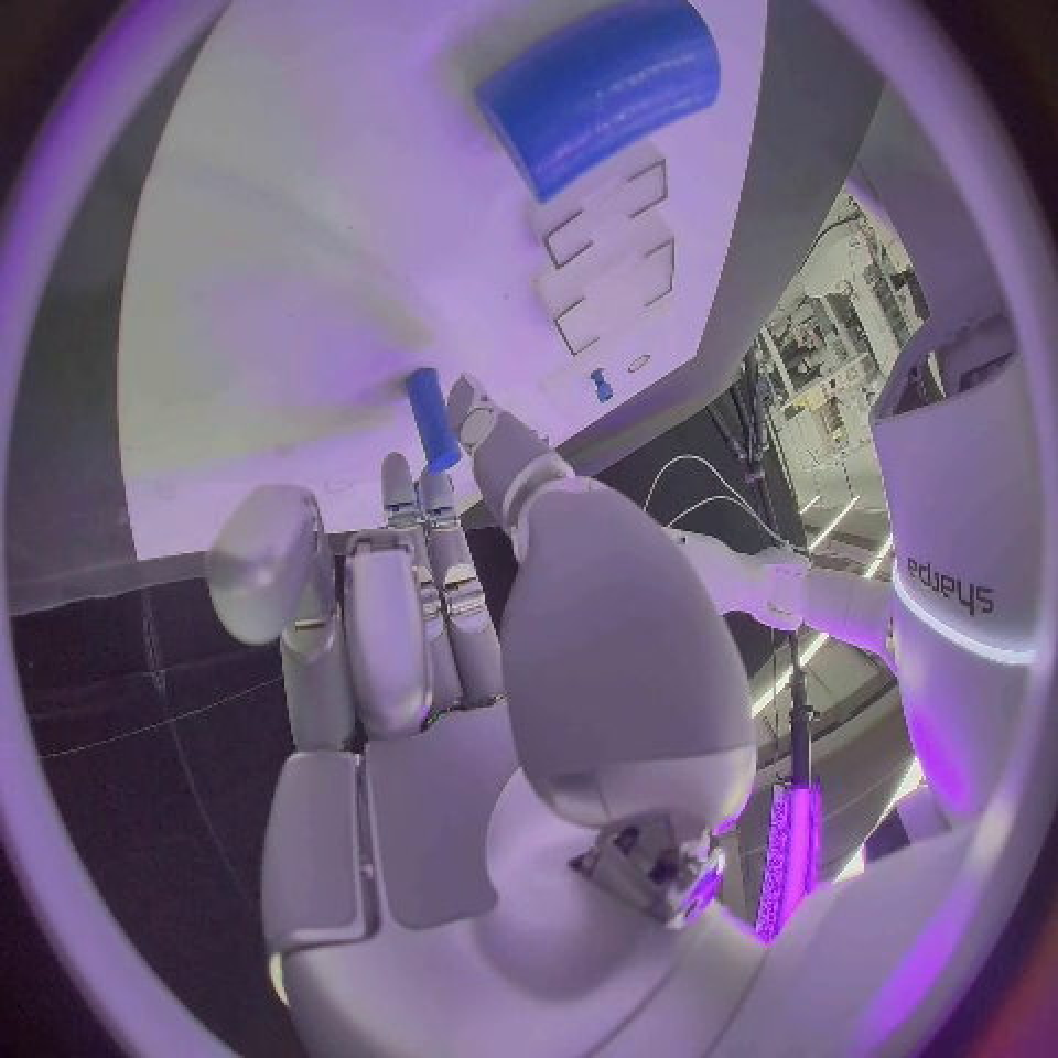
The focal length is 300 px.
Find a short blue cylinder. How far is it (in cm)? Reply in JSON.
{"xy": [424, 386], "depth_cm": 12.8}
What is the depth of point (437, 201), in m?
0.07
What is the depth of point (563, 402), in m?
0.25
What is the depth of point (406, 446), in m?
0.20
